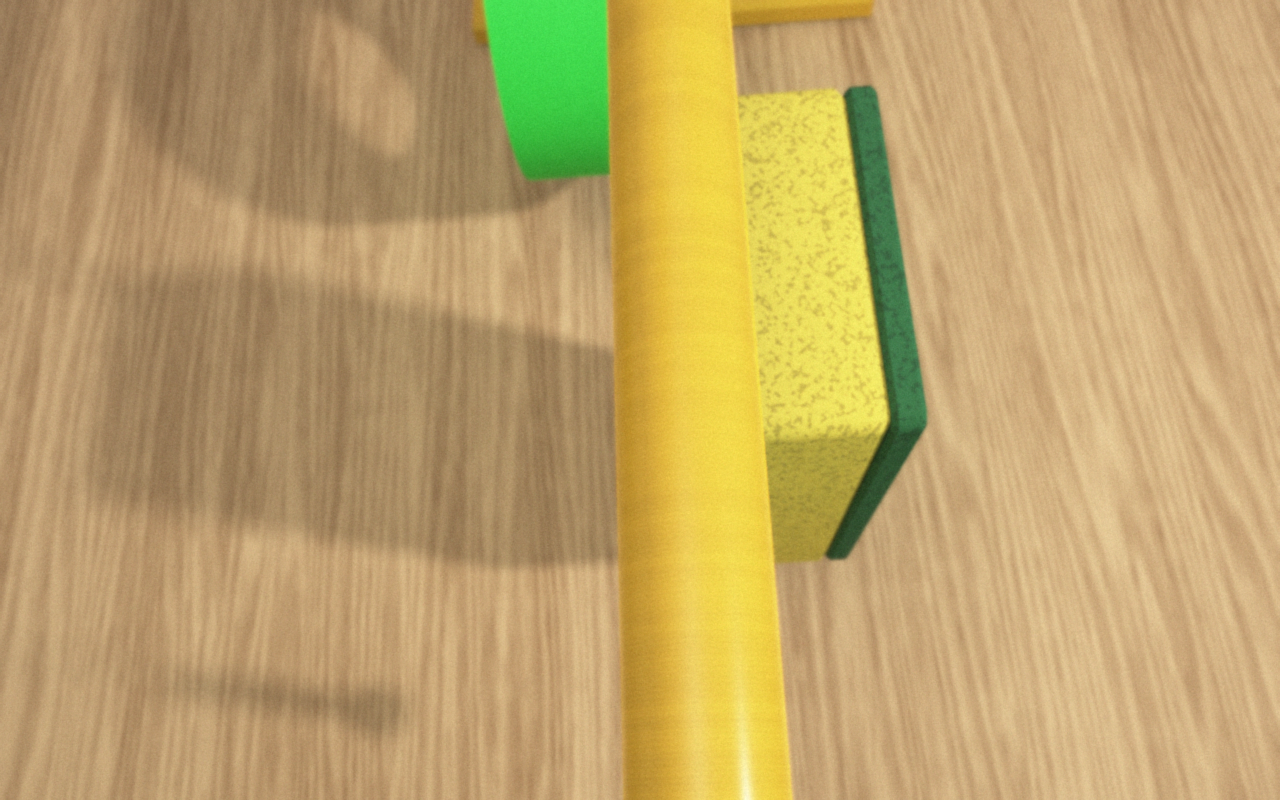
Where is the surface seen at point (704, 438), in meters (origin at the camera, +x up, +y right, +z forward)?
(-0.004, 0.007, 0.112)

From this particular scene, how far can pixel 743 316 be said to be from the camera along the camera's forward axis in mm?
122

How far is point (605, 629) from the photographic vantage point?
1.049 ft

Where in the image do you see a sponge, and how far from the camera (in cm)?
(827, 315), 17.3 cm

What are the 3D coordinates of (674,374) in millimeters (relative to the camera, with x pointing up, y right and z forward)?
(3, 4, 116)

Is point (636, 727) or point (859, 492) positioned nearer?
point (636, 727)

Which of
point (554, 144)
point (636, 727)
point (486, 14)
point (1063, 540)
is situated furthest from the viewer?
point (1063, 540)

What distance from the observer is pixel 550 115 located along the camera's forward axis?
10.84 inches

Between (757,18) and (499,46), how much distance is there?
0.564ft

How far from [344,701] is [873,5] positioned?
0.322m

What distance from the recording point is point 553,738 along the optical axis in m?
0.309

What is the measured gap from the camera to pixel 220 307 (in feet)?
1.224

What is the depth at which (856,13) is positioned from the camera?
0.398 meters

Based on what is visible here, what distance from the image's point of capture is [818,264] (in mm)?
177

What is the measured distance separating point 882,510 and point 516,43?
7.24 inches

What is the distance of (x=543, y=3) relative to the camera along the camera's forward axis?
0.838 feet

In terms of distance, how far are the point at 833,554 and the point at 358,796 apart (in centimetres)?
16.7

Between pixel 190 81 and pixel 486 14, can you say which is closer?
pixel 486 14
